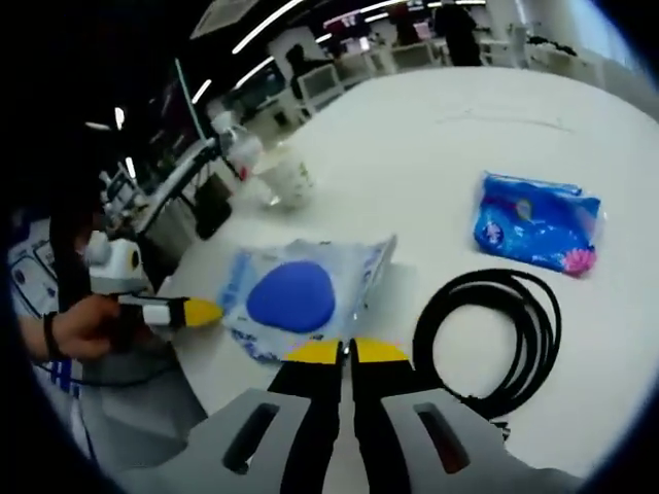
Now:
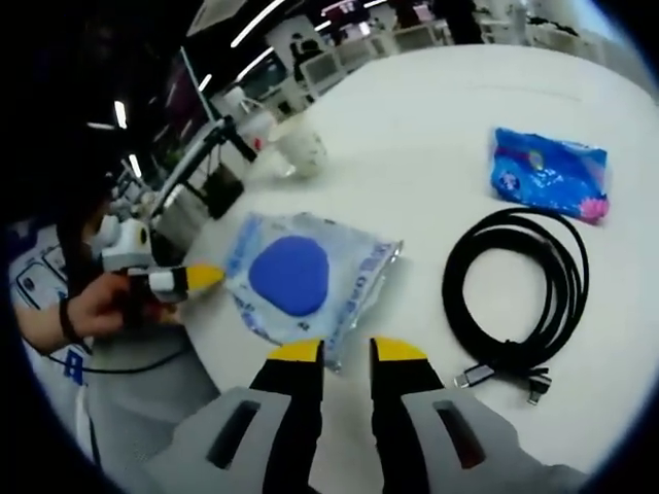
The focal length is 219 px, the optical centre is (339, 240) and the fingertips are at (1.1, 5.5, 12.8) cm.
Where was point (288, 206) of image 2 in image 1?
[275, 238]
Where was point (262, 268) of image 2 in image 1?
[259, 297]
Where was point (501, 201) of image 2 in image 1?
[482, 254]
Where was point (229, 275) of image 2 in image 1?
[225, 312]
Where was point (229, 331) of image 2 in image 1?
[228, 363]
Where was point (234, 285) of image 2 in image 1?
[231, 320]
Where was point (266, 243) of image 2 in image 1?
[260, 274]
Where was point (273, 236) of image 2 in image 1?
[266, 267]
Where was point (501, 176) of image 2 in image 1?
[485, 228]
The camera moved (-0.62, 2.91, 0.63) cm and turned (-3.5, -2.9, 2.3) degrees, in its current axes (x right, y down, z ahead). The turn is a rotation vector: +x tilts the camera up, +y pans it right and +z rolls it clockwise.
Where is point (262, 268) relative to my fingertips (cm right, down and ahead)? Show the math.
In image 1: (259, 297)
Lens distortion: too large to triangulate
Estimated depth ≈ 21.9 cm
Right of the camera ≈ -8.1 cm
Down from the camera ≈ 2.9 cm
From the fingertips = (right, down, depth) - fingertips = (-8.1, 2.9, 21.9) - (1.1, 5.5, 12.8) = (-9.2, -2.6, 9.1) cm
Between the fingers? no
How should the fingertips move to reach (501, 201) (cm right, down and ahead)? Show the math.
In image 1: (482, 254)
Lens distortion: too large to triangulate
Estimated depth ≈ 14.4 cm
Right of the camera ≈ 13.6 cm
Down from the camera ≈ -3.3 cm
From the fingertips = (right, down, depth) - fingertips = (13.6, -3.3, 14.4) - (1.1, 5.5, 12.8) = (12.5, -8.8, 1.6) cm
Between the fingers? no
